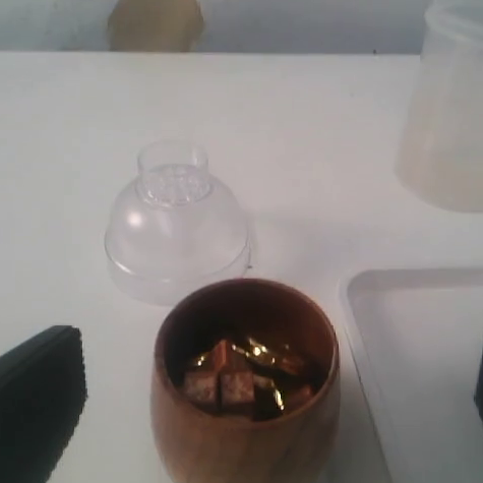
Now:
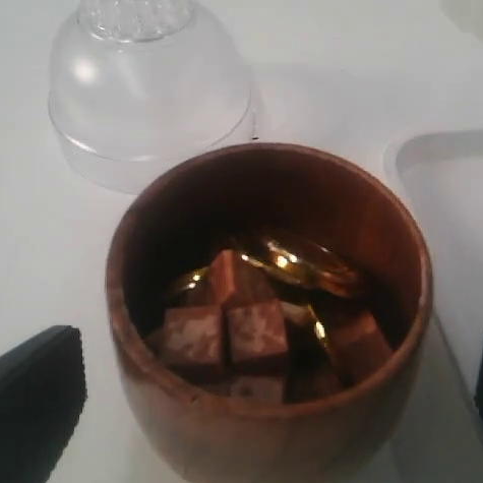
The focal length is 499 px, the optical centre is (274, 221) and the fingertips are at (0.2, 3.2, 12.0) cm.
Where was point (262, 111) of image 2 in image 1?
[256, 248]
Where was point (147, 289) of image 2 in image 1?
[174, 363]
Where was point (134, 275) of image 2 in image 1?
[168, 352]
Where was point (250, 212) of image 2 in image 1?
[239, 319]
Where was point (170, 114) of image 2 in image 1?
[189, 251]
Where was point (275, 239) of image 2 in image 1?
[254, 337]
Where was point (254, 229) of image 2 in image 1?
[242, 331]
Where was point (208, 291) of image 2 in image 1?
[210, 364]
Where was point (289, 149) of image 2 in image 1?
[265, 283]
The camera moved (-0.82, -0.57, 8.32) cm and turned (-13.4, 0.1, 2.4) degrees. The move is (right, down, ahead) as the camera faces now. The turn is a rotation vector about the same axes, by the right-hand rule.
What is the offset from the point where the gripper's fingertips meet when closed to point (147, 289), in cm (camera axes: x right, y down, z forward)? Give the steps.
In image 1: (174, 363)
Lens distortion: small
With the camera's turn undone = (174, 363) rotated by (13.4, -0.1, -2.4) degrees = (180, 247)
Disparity in y = 247 − 289 = -42 px
Pixels from centre = 247 − 221 = 26 px
Depth = (focal length × move down − pixels from centre × move ahead) ÷ disparity = (499 × (-0.57) − 26 × 8.32) ÷ (-42) = (-284.43 − 216.32) ÷ (-42) = -500.75 ÷ (-42) = 11.9 cm
Right of the camera = (x − centre x) × depth ÷ focal length = (147 − 274) × 11.9 ÷ 499 = -3.0 cm
Down from the camera = (y − centre y) × depth ÷ focal length = (289 − 221) × 11.9 ÷ 499 = 1.6 cm
Offset = (right, down, depth) − fingertips = (-3.0, 1.6, 11.9) − (0.2, 3.2, 12.0) = (-3.2, -1.6, -0.1) cm
If I closed now, would that point be between the fingertips? maybe
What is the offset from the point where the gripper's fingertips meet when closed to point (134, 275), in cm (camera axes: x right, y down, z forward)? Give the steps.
In image 1: (168, 352)
Lens distortion: small
With the camera's turn undone = (168, 352) rotated by (13.4, -0.1, -2.4) degrees = (174, 237)
Disparity in x = 174 − 134 = 40 px
Pixels from centre = 174 − 274 = -100 px
Depth = (focal length × move right − pixels from centre × move ahead) ÷ disparity = (499 × (-0.82) − (-100) × 8.32) ÷ 40 = (-409.18 − (-832)) ÷ 40 = 422.82 ÷ 40 = 10.6 cm
Right of the camera = (x − centre x) × depth ÷ focal length = (134 − 274) × 10.6 ÷ 499 = -3.0 cm
Down from the camera = (y − centre y) × depth ÷ focal length = (275 − 221) × 10.6 ÷ 499 = 1.1 cm
Offset = (right, down, depth) − fingertips = (-3.0, 1.1, 10.6) − (0.2, 3.2, 12.0) = (-3.2, -2.1, -1.4) cm
If I closed now, would that point be between the fingertips? no
